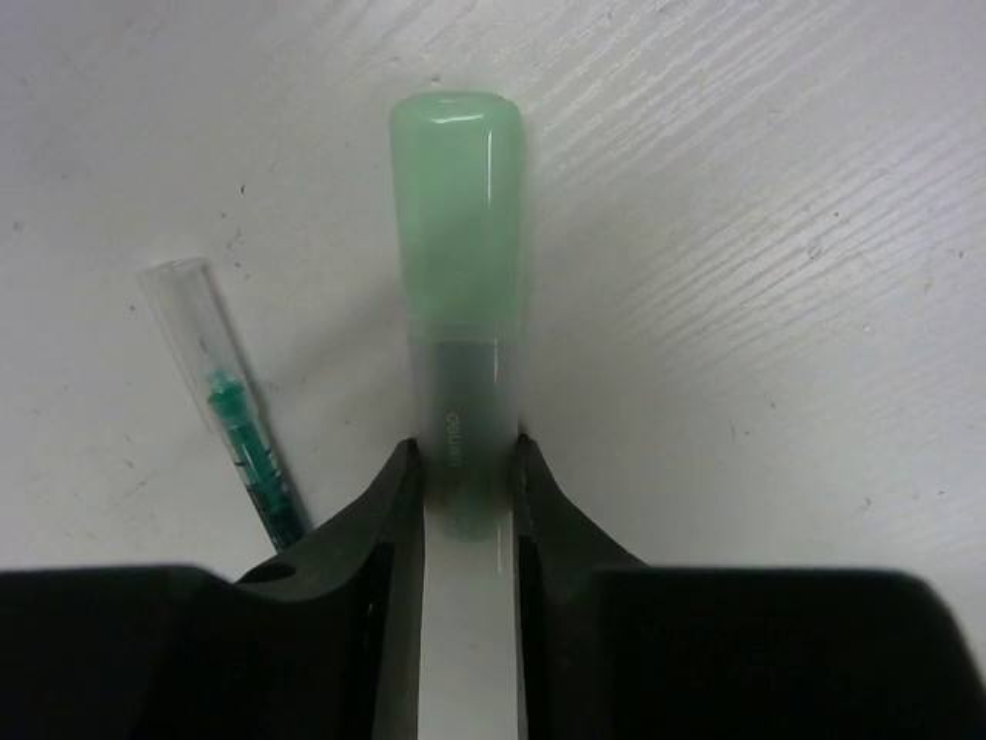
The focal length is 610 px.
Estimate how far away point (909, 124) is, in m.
0.12
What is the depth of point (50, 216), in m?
0.13
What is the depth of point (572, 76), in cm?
11.6
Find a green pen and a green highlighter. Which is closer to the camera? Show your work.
Green pen: pixel (179, 292), depth ~ 13.8 cm
Green highlighter: pixel (456, 142), depth ~ 11.6 cm
Depths: 11.6 < 13.8
Closer: green highlighter
